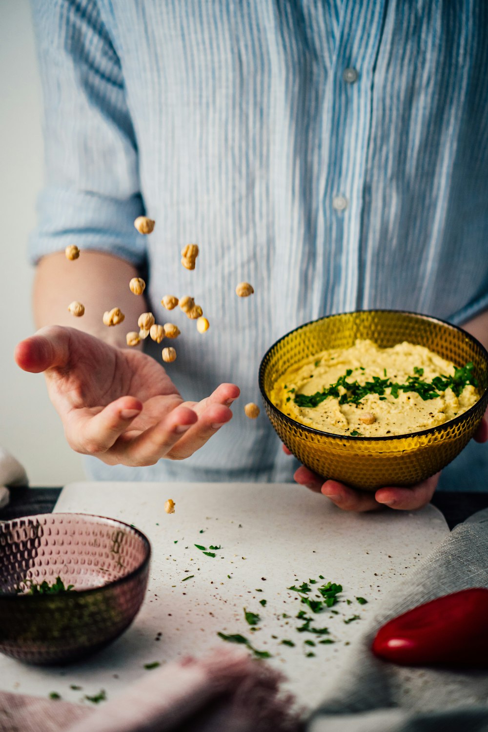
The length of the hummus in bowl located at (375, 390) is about 5.6 in.
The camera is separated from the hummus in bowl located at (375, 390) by 25.9 in.
